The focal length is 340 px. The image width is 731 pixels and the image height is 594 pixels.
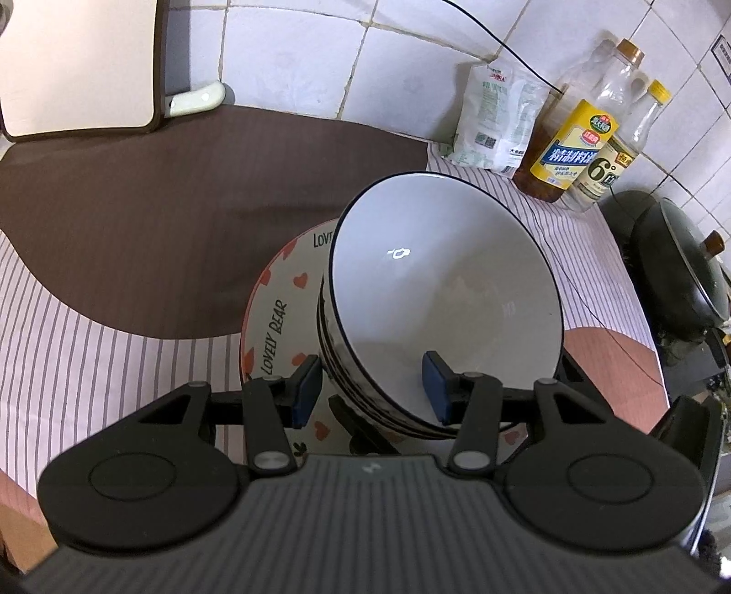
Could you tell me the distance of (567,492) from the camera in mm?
44

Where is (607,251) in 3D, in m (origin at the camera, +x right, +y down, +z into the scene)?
(0.356, -0.043, 0.422)

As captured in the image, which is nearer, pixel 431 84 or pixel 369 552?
pixel 369 552

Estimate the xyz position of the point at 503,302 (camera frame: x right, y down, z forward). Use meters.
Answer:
(0.072, 0.012, 0.176)

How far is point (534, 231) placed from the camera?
37.5cm

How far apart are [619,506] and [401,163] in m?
0.363

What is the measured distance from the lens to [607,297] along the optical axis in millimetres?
364

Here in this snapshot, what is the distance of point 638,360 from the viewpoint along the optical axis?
32.4 centimetres

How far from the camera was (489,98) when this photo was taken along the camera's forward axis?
0.325 meters

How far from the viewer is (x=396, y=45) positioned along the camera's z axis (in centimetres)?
29.9

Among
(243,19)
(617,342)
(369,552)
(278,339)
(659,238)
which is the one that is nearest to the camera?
(369,552)

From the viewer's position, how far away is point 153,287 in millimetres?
205

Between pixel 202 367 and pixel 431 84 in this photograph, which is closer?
pixel 202 367

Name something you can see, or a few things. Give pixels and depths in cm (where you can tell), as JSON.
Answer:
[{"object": "brown mat", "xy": [160, 192], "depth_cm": 24.6}, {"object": "white bag", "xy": [496, 124], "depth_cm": 34.2}, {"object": "dark pan", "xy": [681, 270]}, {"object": "tiled wall", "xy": [293, 50], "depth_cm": 29.2}]

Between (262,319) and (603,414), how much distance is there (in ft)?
0.546

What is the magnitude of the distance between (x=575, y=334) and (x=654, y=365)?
0.179 m

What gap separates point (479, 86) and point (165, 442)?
1.310 ft

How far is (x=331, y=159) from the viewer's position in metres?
0.328
